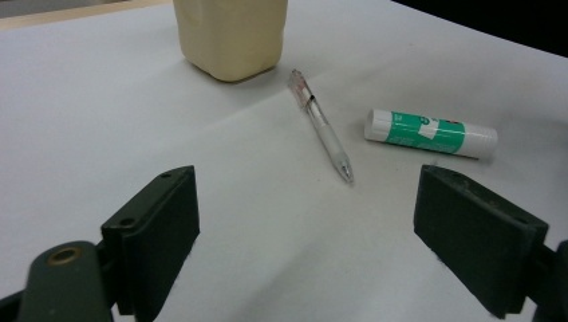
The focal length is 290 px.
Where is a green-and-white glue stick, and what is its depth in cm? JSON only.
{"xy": [429, 133], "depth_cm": 21.8}
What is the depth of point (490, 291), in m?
0.070
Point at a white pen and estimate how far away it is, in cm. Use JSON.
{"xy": [299, 86], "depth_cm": 27.3}
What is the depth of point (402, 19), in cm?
47.0
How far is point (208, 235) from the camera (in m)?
0.162
